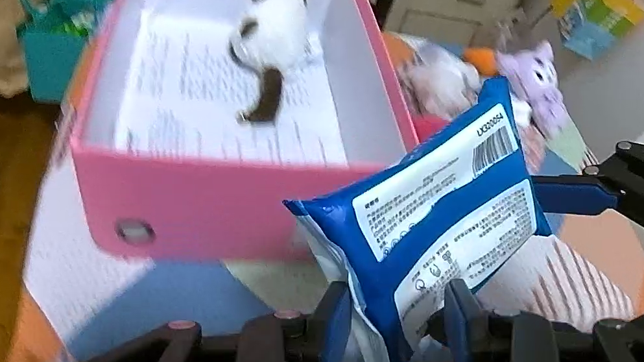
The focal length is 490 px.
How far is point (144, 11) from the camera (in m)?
0.427
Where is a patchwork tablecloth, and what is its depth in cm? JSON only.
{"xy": [176, 299], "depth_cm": 28.9}
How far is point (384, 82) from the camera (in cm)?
34.9
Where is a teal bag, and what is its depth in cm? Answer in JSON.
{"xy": [53, 46], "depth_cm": 78.1}
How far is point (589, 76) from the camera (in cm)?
112.9
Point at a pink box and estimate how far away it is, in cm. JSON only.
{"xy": [183, 195], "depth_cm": 25.0}
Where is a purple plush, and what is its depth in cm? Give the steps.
Position in the image: (533, 88)
Endpoints: (522, 50), (546, 138)
Span in the image = √((546 − 522)² + (138 − 50)²) = 91 px
True span ≈ 10.3 cm
Depth = focal length × true span / span in the image = 490 × 10.3 / 91 = 55.5 cm
